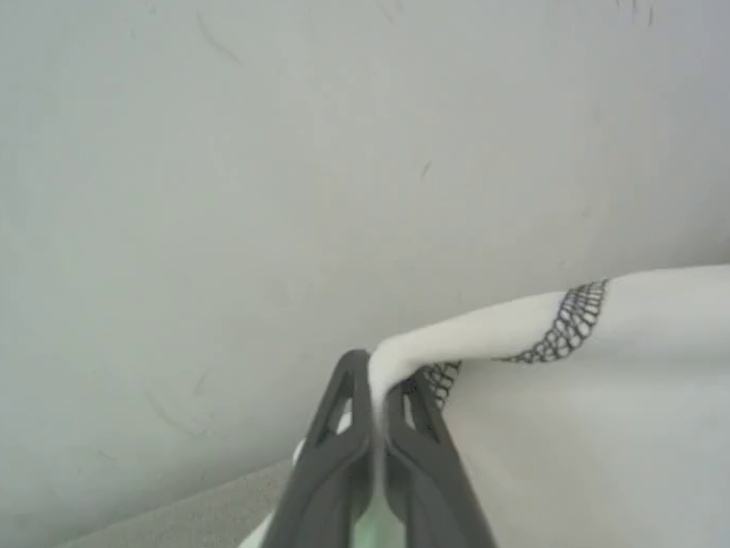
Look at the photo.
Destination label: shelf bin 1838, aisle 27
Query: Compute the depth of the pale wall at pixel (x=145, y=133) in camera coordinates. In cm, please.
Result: 31 centimeters
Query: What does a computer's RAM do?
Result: It temporarily holds the data and programs the computer is using.
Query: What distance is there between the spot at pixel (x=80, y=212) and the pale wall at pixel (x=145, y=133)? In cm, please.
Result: 6 centimeters
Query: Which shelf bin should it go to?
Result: Bin 1838
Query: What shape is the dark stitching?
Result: It is a curved band with a net-like pattern.
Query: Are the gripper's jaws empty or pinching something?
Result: Pinching something
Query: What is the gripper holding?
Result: White fabric with dark stitching
